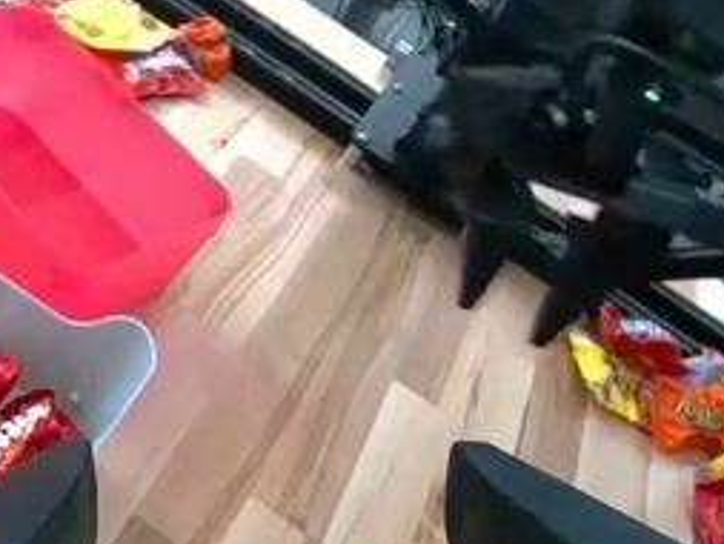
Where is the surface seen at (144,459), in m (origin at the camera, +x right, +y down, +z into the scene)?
(-0.107, 0.092, 0.443)

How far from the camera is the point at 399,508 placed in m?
0.512

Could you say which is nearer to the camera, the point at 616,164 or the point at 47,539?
the point at 47,539

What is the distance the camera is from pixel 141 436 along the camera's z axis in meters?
0.452

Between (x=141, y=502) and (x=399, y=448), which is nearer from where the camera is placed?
(x=141, y=502)

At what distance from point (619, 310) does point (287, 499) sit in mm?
371

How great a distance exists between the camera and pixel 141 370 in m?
0.377

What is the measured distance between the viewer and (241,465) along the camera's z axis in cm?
47.3

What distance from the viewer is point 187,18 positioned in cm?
73.0

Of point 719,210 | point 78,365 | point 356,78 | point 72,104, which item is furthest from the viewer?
point 356,78

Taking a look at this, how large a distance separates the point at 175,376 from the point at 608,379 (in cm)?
33.3

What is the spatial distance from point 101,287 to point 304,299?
18.3cm

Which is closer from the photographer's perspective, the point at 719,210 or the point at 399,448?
the point at 719,210

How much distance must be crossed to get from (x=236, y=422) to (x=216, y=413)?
1.2 centimetres

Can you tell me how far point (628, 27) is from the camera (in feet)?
1.530

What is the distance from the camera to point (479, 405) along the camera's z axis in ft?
2.001

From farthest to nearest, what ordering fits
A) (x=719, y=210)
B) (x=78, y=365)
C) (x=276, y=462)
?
(x=276, y=462) → (x=719, y=210) → (x=78, y=365)

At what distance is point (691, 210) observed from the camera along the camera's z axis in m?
0.438

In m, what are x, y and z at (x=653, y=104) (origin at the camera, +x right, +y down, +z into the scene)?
(0.133, -0.077, 0.470)

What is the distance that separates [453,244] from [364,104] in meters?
0.141

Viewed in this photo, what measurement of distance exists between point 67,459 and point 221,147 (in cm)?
58.2

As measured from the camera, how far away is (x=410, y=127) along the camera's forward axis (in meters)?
0.755

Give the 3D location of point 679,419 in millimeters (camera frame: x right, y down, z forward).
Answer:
(216, 104, 686)
